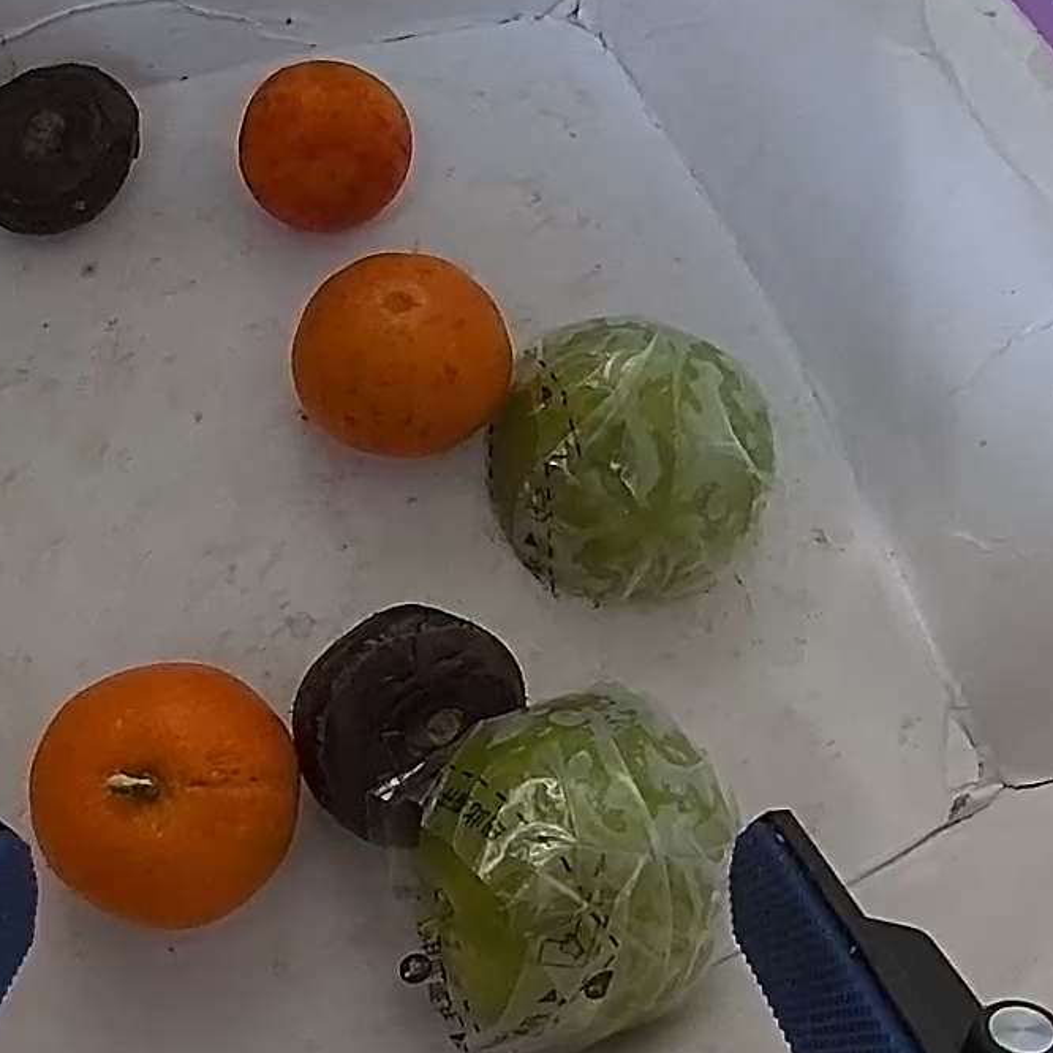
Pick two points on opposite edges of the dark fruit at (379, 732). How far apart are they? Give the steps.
Actual size ≈ 4.0 cm
Endpoints: (321, 806), (469, 620)
Size in pixels = √((469 - 321)² + (806 - 620)²) = 238 px
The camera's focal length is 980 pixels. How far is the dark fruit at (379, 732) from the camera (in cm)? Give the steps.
Depth = focal length · actual size / size in pixels = 980 · 4.0 / 238 = 16.5 cm
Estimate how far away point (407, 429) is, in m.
0.180
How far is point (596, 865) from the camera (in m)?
0.136
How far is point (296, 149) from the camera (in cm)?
18.9
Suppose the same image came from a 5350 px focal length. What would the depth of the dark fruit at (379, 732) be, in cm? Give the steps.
Depth = focal length · actual size / size in pixels = 5350 · 4.0 / 238 = 89.9 cm
